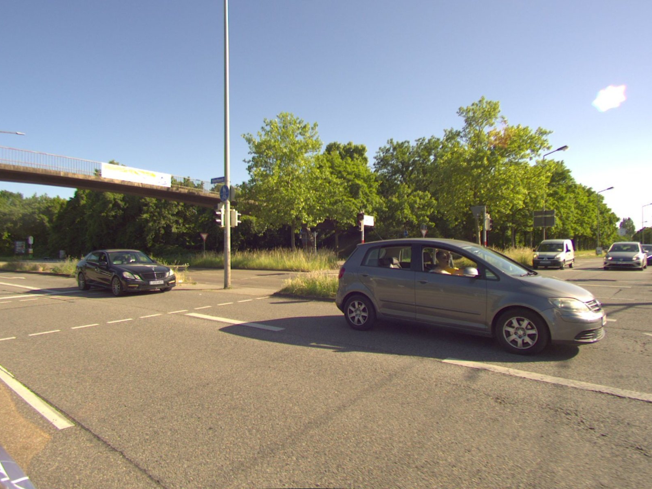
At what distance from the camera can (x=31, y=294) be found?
14.1 meters

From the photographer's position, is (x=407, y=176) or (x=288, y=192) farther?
(x=407, y=176)

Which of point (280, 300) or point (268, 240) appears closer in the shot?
point (280, 300)

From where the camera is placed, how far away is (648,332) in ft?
23.1

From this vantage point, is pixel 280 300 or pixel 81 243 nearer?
pixel 280 300

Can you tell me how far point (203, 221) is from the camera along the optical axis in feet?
149

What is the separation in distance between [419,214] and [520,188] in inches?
618

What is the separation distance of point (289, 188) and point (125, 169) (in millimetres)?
11159

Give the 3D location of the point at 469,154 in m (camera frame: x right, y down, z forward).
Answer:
(9.52, -5.80, 27.39)

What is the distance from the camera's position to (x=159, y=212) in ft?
167

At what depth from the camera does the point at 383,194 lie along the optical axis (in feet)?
168

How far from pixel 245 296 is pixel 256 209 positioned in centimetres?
1851

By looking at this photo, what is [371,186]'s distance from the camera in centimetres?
4237

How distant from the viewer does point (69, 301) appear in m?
11.9

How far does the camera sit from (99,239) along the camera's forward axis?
56.3 meters

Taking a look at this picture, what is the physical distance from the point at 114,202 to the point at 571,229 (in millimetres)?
61278

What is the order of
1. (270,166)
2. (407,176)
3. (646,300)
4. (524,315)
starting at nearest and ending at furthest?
(524,315) < (646,300) < (270,166) < (407,176)

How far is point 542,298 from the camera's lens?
18.4 feet

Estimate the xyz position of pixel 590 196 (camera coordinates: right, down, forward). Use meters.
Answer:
(48.97, -8.61, 77.44)

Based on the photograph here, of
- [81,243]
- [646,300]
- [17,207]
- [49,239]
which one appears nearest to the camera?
[646,300]

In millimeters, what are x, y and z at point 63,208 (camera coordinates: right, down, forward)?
(-48185, -6533, 72676)

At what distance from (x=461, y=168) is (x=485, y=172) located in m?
1.51

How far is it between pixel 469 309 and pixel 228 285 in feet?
40.9
